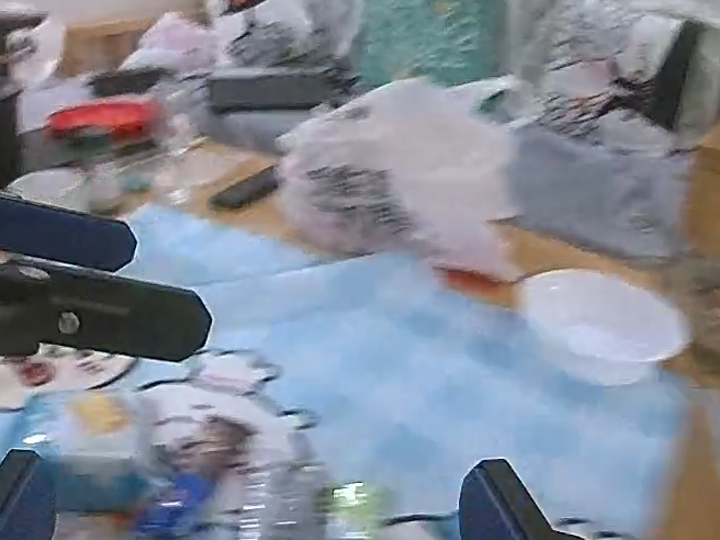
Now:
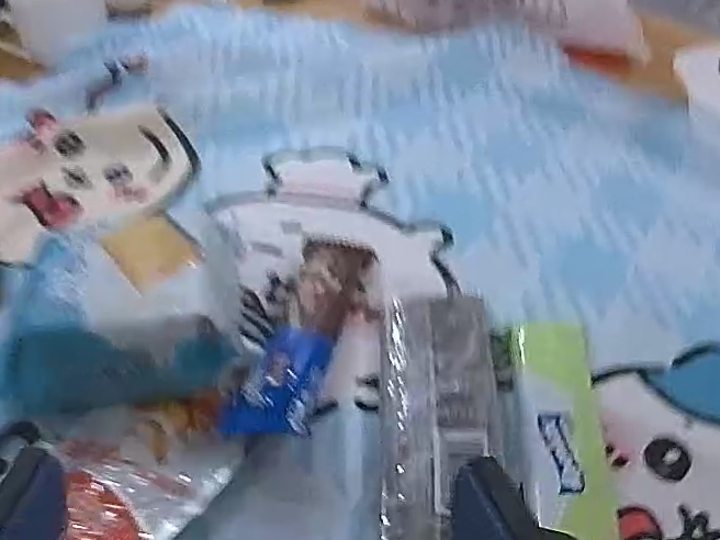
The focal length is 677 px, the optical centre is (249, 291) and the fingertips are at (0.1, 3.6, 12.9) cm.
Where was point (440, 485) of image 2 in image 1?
out of view
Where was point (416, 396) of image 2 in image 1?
[265, 521]
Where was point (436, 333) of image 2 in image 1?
[286, 485]
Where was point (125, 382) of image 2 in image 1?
[77, 496]
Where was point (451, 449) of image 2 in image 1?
out of view
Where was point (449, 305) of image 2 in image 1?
[298, 468]
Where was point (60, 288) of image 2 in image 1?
[39, 429]
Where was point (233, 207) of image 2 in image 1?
[161, 389]
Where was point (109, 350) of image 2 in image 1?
[69, 474]
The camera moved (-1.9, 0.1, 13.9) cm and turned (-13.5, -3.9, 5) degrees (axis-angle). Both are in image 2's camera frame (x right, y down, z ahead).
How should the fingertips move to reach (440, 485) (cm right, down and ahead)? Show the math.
Match in image 1: out of view, so can't triangulate
Depth ≈ 19.7 cm
Right of the camera ≈ 5.9 cm
Down from the camera ≈ 6.0 cm
Offset = (right, down, depth) − fingertips = (5.9, 6.0, 19.7) − (0.1, 3.6, 12.9) = (5.8, 2.4, 6.8) cm
Between the fingers? no
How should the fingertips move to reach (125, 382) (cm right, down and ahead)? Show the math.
Match in image 1: (77, 496)
Lens distortion: too large to triangulate
Depth ≈ 23.5 cm
Right of the camera = (x − centre x) × depth ÷ focal length = (125 − 249) × 23.5 ÷ 677 = -4.3 cm
Down from the camera = (y − centre y) × depth ÷ focal length = (382 − 291) × 23.5 ÷ 677 = 3.2 cm
Offset = (right, down, depth) − fingertips = (-4.3, 3.2, 23.5) − (0.1, 3.6, 12.9) = (-4.4, -0.4, 10.6) cm
Between the fingers? no
